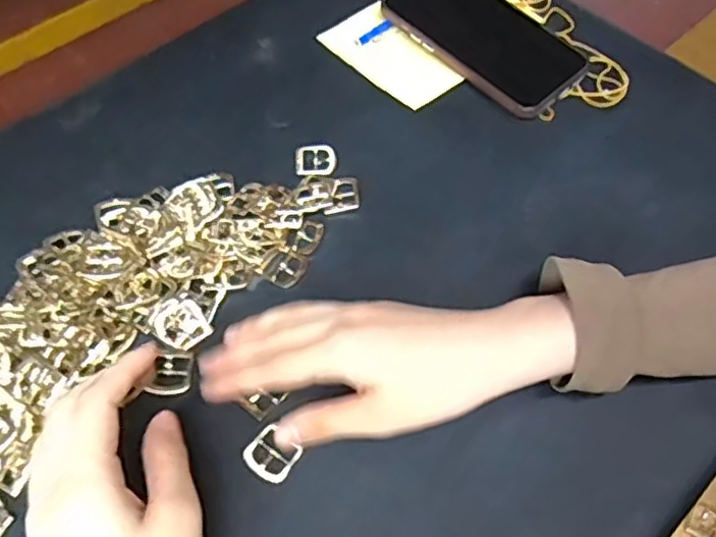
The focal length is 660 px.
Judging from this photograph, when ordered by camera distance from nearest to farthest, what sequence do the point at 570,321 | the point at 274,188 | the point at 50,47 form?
the point at 570,321 < the point at 274,188 < the point at 50,47

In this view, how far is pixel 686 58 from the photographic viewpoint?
2.167 metres

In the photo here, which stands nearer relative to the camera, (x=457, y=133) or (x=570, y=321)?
(x=570, y=321)

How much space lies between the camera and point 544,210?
0.435m

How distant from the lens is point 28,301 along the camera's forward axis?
40.5 cm

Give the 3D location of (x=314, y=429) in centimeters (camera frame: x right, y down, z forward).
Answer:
(-2.1, 8.1, 33.8)

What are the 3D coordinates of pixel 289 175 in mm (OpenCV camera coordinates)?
(-45, -62, 456)

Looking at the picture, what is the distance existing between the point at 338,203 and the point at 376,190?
28 mm

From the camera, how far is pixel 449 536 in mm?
326

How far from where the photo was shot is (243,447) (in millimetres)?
362

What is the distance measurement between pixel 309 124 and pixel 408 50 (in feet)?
0.338

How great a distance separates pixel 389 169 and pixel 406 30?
0.426 ft

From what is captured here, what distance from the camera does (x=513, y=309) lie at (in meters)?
0.337

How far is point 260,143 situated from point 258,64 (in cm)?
7.6

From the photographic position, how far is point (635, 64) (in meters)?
0.481

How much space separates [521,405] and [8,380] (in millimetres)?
273

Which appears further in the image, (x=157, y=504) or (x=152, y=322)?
(x=152, y=322)

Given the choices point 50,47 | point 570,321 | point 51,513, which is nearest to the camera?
point 51,513

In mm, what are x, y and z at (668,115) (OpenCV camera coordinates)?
(230, -114, 466)

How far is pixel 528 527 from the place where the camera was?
1.058 ft

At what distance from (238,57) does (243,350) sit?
257mm

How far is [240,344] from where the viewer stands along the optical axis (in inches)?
14.58

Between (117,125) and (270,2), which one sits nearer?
(117,125)
